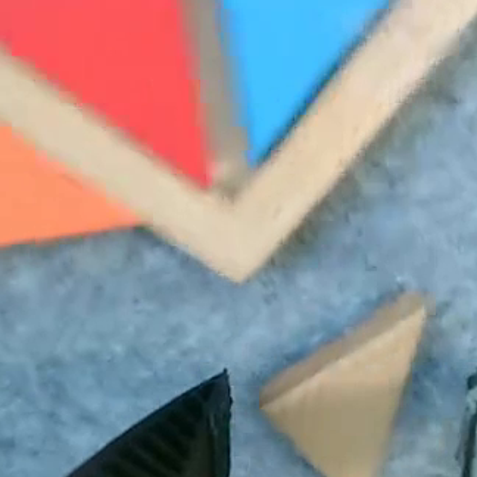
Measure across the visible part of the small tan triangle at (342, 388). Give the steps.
True size ≈ 2.2 cm
Edges: (283, 370), (400, 406)
Apparent size = √((400 - 283)² + (406 - 370)²) = 122 px
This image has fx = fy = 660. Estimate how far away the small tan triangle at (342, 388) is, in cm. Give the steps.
Depth = focal length · true size / apparent size = 660 · 2.2 / 122 = 11.9 cm
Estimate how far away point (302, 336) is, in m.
0.119
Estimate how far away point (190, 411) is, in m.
0.114
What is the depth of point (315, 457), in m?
0.122
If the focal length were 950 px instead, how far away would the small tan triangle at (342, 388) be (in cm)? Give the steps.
Depth = focal length · true size / apparent size = 950 · 2.2 / 122 = 17.1 cm
